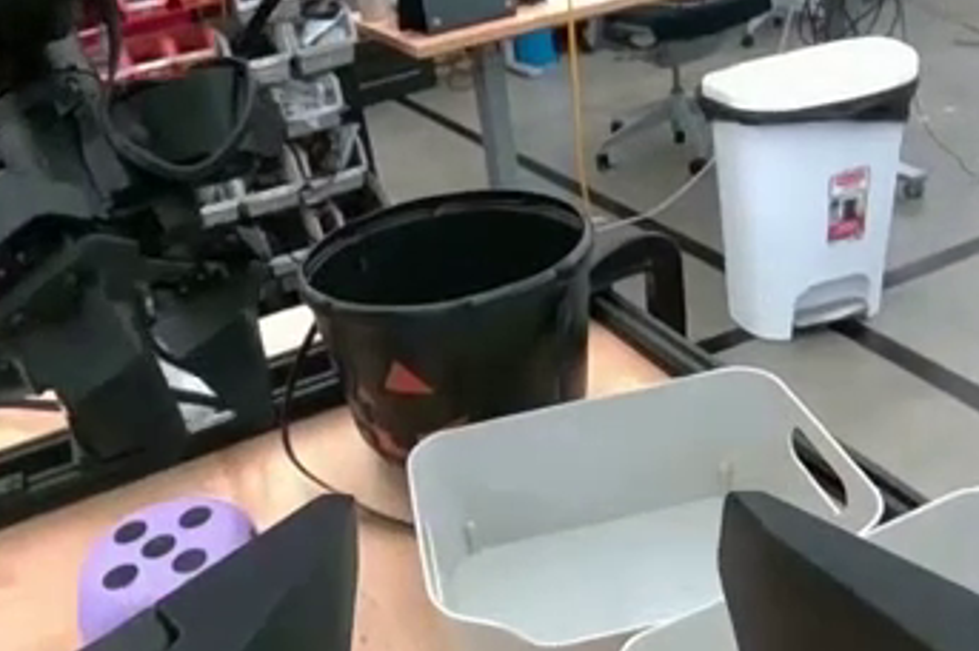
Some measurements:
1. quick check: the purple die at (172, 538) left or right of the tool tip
Left
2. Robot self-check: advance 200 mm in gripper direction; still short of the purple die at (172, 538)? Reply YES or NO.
YES
